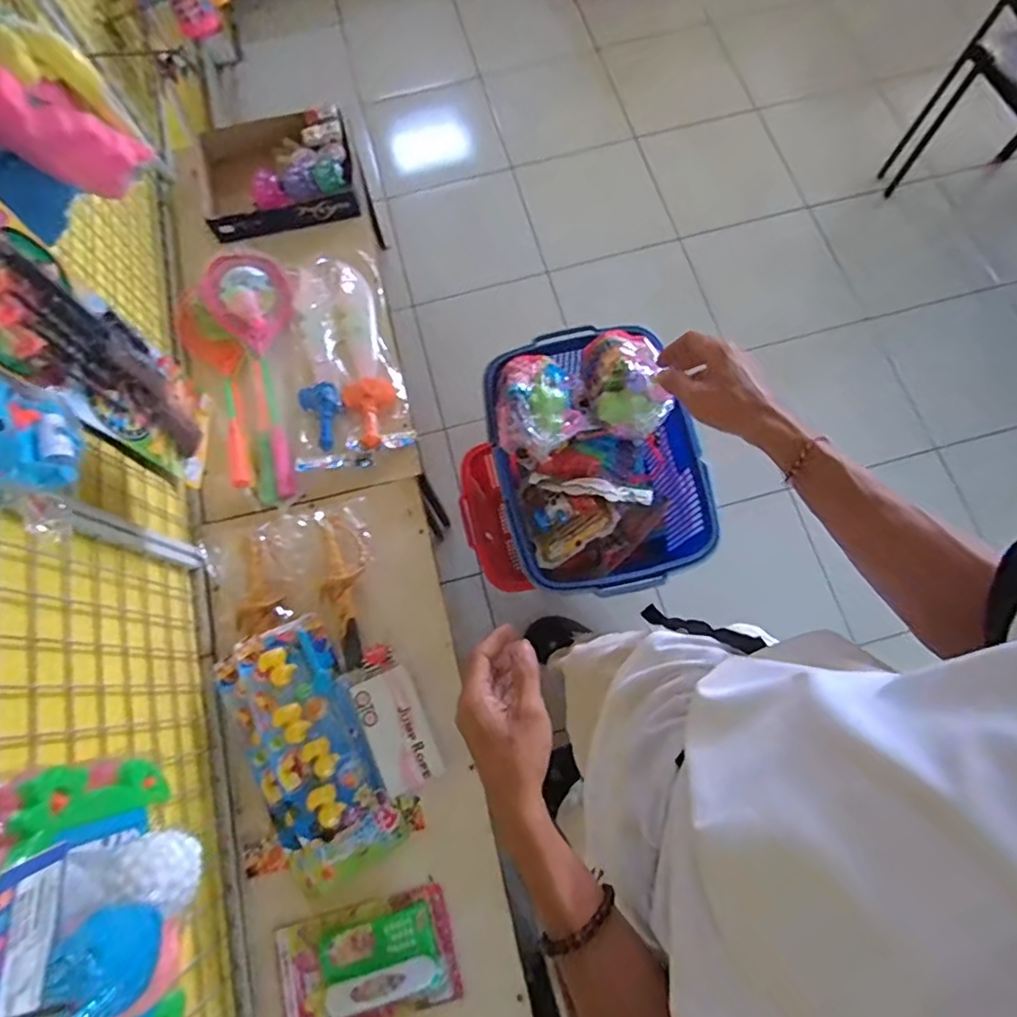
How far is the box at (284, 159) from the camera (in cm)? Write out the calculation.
Endpoints: (207, 188), (353, 158)
Actual size ≈ 31.3 cm
Size in pixels = sqrt((353 - 207)^2 + (188 - 158)^2) = 149 px
Focal length ≈ 570 px
Depth = focal length * actual size / size in pixels = 570 * 31.3 / 149 = 119.7 cm
